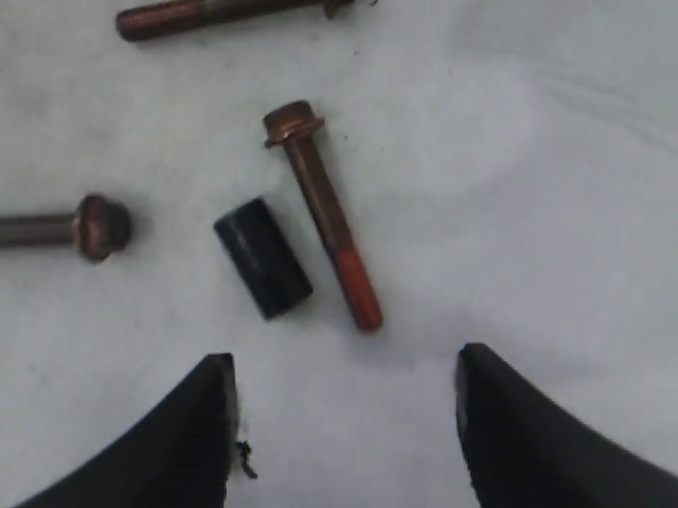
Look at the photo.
The length of the loose black sleeve at pixel (263,258) is about 3.4 cm.
A grasp on the loose black sleeve at pixel (263,258) requires a jaw opening of about 1.7 cm.
A straight line from the loose black sleeve at pixel (263,258) to the bolt at pixel (323,212) would be 2.4 cm long.
